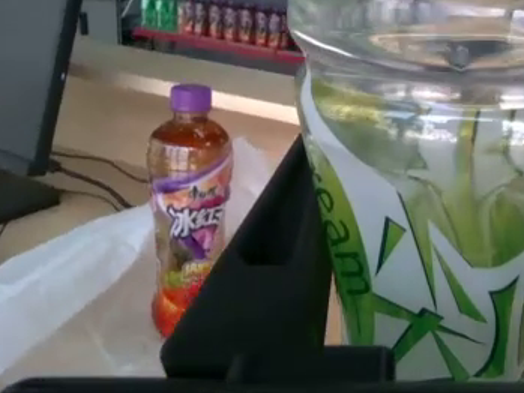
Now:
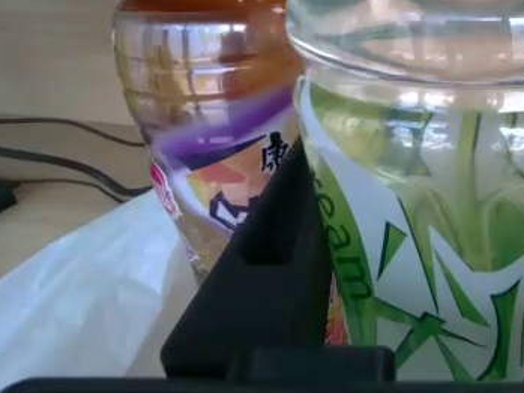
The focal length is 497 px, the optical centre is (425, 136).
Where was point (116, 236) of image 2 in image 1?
[122, 222]
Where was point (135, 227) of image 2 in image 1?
[132, 220]
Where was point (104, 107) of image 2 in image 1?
[131, 153]
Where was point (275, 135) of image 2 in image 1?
[191, 188]
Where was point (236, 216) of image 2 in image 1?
[171, 215]
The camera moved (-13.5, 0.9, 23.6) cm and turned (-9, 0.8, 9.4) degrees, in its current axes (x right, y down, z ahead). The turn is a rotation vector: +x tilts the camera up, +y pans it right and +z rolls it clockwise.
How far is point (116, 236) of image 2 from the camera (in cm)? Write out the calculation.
In image 1: (122, 222)
Lens distortion: small
With the camera's turn undone = (122, 222) rotated by (9, -0.8, -9.4) degrees = (131, 192)
Disparity in y = 192 - 236 = -44 px
Pixels from centre = 192 - 136 = 56 px
Depth = (focal length * move down - pixels from centre * move ahead) / disparity = (497 * 0.9 - 56 * 23.6) / (-44) = (447.3 - 1321.6) / (-44) = -874.3 / (-44) = 19.9 cm
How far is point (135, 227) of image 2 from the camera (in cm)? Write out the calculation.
In image 1: (132, 220)
Lens distortion: small
With the camera's turn undone = (132, 220) rotated by (9, -0.8, -9.4) degrees = (140, 188)
Disparity in y = 188 - 227 = -39 px
Pixels from centre = 188 - 136 = 52 px
Depth = (focal length * move down - pixels from centre * move ahead) / disparity = (497 * 0.9 - 52 * 23.6) / (-39) = (447.3 - 1227.2) / (-39) = -779.9 / (-39) = 20.0 cm
